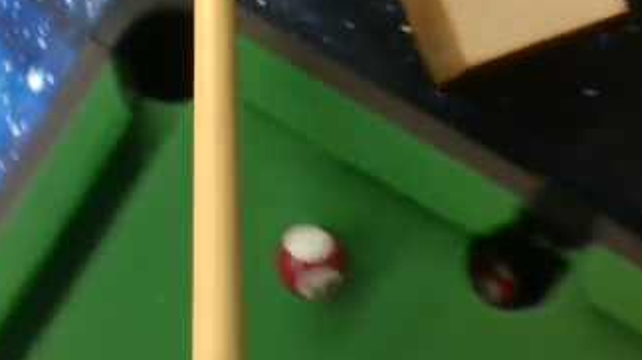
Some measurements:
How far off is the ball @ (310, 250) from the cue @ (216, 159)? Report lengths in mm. 119 mm
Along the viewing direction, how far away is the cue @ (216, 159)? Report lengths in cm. 18.4 cm
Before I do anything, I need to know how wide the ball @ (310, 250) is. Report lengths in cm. 2.2 cm
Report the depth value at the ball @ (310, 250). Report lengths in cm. 29.5 cm
